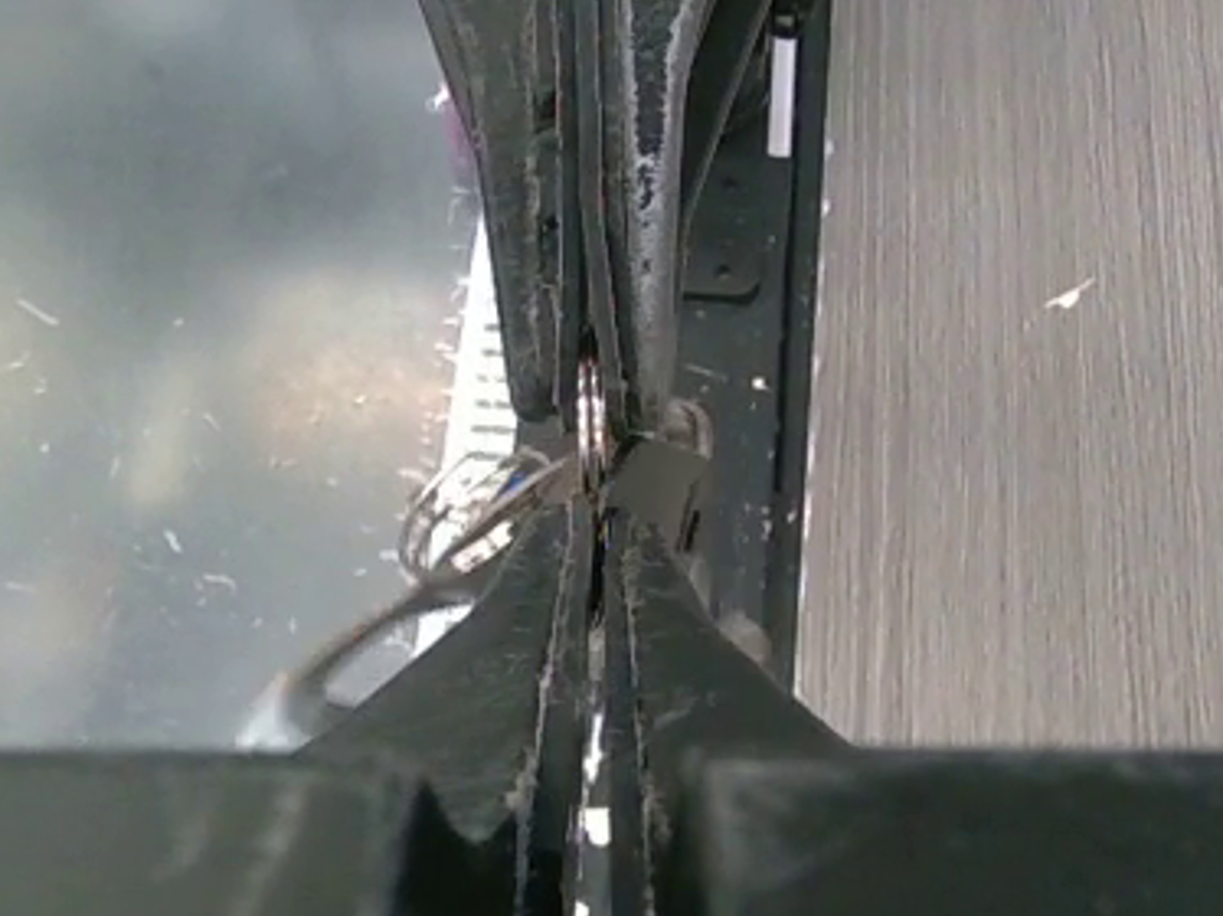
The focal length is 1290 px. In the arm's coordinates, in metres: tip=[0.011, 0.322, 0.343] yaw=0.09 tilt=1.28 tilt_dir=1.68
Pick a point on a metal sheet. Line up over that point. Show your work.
Metal sheet: at (60, 390)
Spot straight below the gripper: (666, 807)
Gap right in the image ≈ -0.245 m
Gap up in the image ≈ 0.159 m
Image right, in the arm's axes = (cos(yaw), sin(yaw)) = (cos(0.09), sin(0.09)) = (0.996, 0.090)
Image up, in the arm's axes = (-sin(yaw), cos(yaw)) = (-0.090, 0.996)
Move = gap right · image right + gap up · image up = -0.245 · (0.996, 0.090) + 0.159 · (-0.090, 0.996) = (-0.258, 0.136) m
Goal = tip + move = (0.011, 0.322) + (-0.258, 0.136) = (-0.247, 0.458) m
Length of the move = √((-0.258)² + 0.136²) = 0.292 m
Lined up before moving (within 0.02 m)? 0.292 ≥ 0.02, so no
